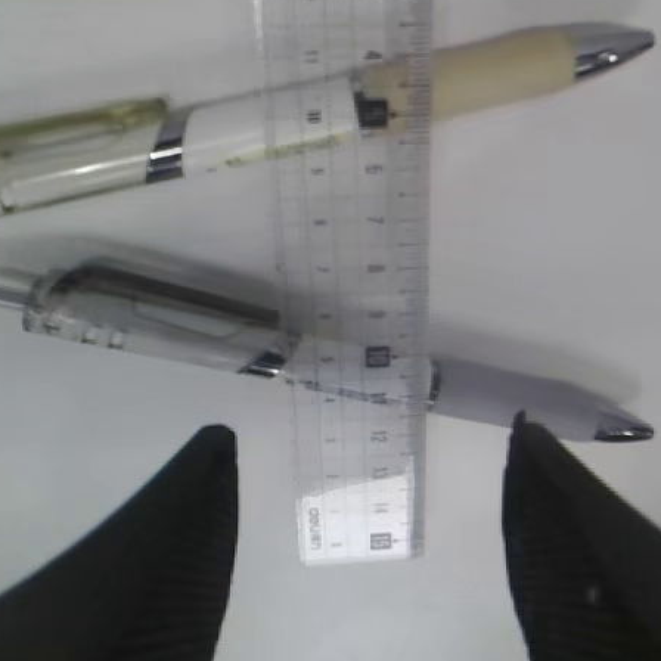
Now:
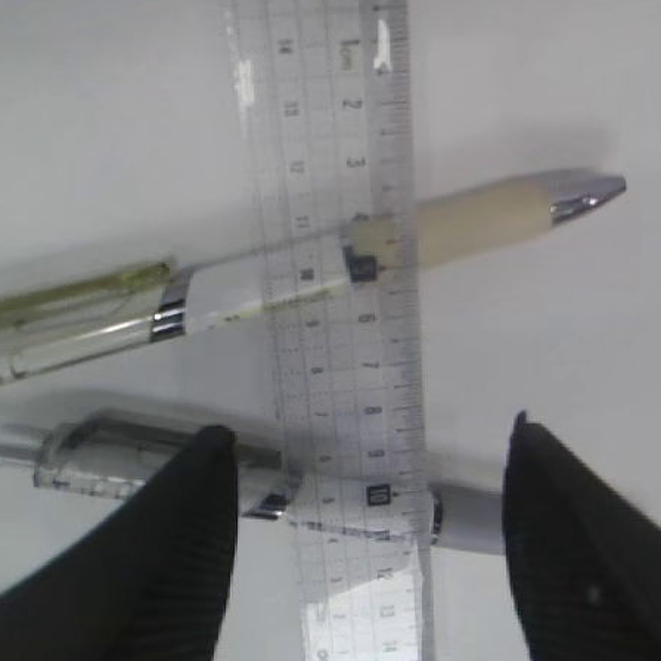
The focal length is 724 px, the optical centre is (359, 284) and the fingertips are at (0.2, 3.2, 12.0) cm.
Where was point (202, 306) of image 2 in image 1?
[202, 147]
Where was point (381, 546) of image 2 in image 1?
[377, 409]
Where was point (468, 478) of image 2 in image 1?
[468, 347]
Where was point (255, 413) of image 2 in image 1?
[255, 264]
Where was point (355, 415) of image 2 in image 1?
[357, 272]
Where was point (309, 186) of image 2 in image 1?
[320, 17]
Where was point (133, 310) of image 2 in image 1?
[127, 147]
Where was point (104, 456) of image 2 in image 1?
[96, 304]
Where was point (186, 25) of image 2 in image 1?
out of view
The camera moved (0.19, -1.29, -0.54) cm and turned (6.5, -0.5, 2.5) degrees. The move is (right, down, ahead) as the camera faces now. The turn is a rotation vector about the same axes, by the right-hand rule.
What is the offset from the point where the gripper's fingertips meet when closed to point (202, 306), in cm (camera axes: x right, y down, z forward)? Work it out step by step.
Same point in image 1: (202, 147)
Lens distortion: small
Corrected for the turn = (202, 147) rotated by (-6.5, 0.5, -2.5) degrees = (207, 237)
Shift in y = 237 − 306 = -69 px
Pixels from centre = 237 − 284 = -47 px
Depth = (focal length × move down − pixels from centre × move ahead) / shift = (724 × (-1.29) − (-47) × (-0.54)) / (-69) = (-933.96 − 25.38) / (-69) = -959.34 / (-69) = 13.9 cm
Right of the camera = (x − centre x) × depth / focal length = (202 − 359) × 13.9 / 724 = -3.0 cm
Down from the camera = (y − centre y) × depth / focal length = (306 − 284) × 13.9 / 724 = 0.4 cm
From the fingertips = (right, down, depth) − fingertips = (-3.0, 0.4, 13.9) − (0.2, 3.2, 12.0) = (-3.2, -2.8, 1.9) cm
Between the fingers? no
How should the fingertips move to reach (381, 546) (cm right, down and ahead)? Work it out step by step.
Same point in image 1: (377, 409)
Lens distortion: small
Corrected for the turn = (377, 409) rotated by (-6.5, 0.5, -2.5) degrees = (391, 495)
Shift in y = 495 − 546 = -51 px
Pixels from centre = 495 − 284 = 211 px
Depth = (focal length × move down − pixels from centre × move ahead) / shift = (724 × (-1.29) − 211 × (-0.54)) / (-51) = (-933.96 − (-113.94)) / (-51) = -820.02 / (-51) = 16.1 cm
Right of the camera = (x − centre x) × depth / focal length = (381 − 359) × 16.1 / 724 = 0.5 cm
Down from the camera = (y − centre y) × depth / focal length = (546 − 284) × 16.1 / 724 = 5.8 cm
From the fingertips = (right, down, depth) − fingertips = (0.5, 5.8, 16.1) − (0.2, 3.2, 12.0) = (0.3, 2.6, 4.1) cm
Between the fingers? no
